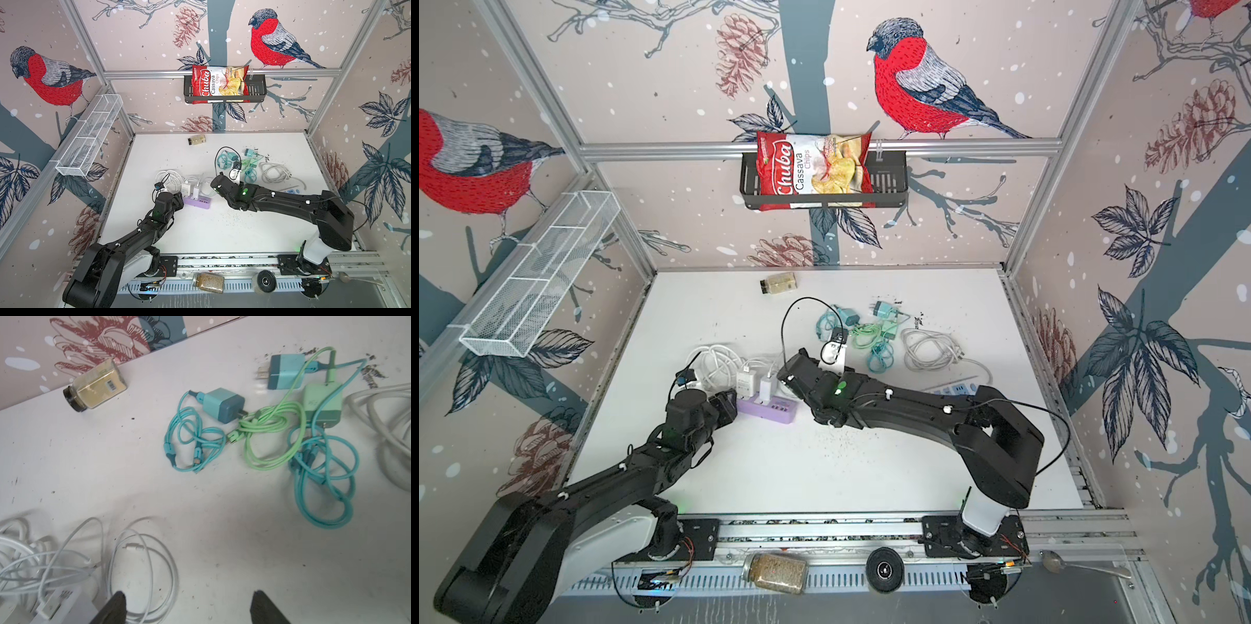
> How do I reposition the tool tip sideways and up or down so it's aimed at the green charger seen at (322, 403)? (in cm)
Right by 15.5 centimetres, up by 6.7 centimetres.
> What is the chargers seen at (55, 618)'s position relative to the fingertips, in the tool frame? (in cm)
Left by 11.2 centimetres, down by 8.1 centimetres, forward by 4.2 centimetres.
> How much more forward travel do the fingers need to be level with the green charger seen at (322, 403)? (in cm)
About 17.8 centimetres.
